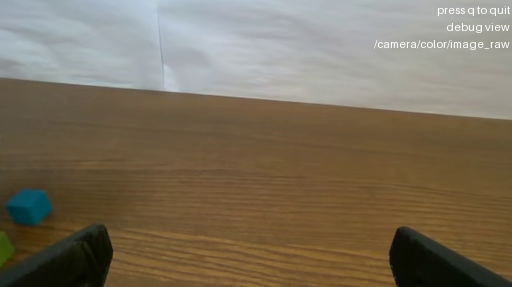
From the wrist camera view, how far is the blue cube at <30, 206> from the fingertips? Something like 31.0 cm.
